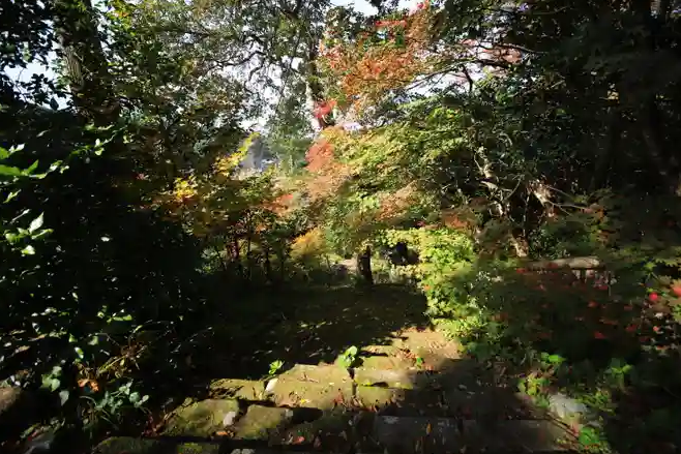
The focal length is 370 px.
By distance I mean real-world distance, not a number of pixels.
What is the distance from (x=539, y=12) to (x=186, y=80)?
419 cm

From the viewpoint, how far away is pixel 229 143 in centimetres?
475

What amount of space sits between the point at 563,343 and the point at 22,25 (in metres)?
5.01

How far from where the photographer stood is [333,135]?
6719mm

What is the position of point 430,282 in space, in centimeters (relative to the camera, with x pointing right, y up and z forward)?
(115, -72, 473)

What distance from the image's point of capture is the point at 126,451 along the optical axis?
6.66ft

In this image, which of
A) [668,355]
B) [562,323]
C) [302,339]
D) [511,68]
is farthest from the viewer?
[302,339]

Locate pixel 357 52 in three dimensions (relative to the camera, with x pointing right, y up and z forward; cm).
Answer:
(26, 264, 561)

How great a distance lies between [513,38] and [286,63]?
6910 millimetres

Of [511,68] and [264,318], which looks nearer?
[511,68]

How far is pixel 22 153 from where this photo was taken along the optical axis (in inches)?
77.6

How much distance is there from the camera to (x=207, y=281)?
3.63 meters

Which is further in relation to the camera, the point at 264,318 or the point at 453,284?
the point at 264,318

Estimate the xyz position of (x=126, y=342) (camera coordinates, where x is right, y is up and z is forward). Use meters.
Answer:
(-1.54, -0.84, 2.72)

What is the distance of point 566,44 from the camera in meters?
2.67

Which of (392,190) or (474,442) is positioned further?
(392,190)

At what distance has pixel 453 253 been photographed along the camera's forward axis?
15.6ft

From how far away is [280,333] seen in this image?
4749 mm

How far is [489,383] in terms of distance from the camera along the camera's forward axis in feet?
10.6

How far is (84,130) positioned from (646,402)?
411 centimetres

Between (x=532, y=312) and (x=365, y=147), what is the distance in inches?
147

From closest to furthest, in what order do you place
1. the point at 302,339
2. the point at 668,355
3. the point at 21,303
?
the point at 21,303 < the point at 668,355 < the point at 302,339

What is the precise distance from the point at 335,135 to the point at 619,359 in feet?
17.3
